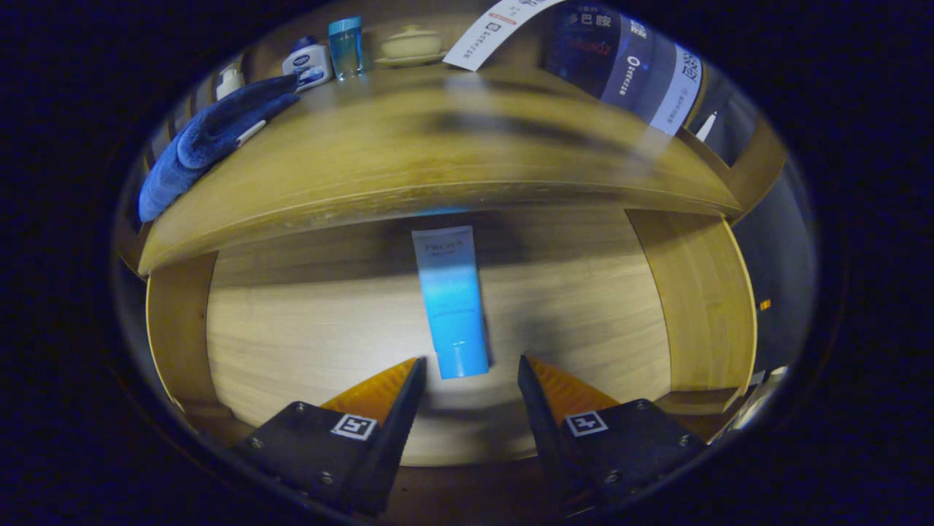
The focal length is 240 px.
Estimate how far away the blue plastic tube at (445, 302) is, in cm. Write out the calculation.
Actual size ≈ 3.8 cm
Edge pixels: (424, 306), (481, 297)
Apparent size = √((481 − 424)² + (306 − 297)²) = 58 px
Depth = focal length × actual size / apparent size = 240 × 3.8 / 58 = 15.7 cm
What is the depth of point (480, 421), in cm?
14.6
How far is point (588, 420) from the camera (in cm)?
6.5
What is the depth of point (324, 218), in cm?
6.5
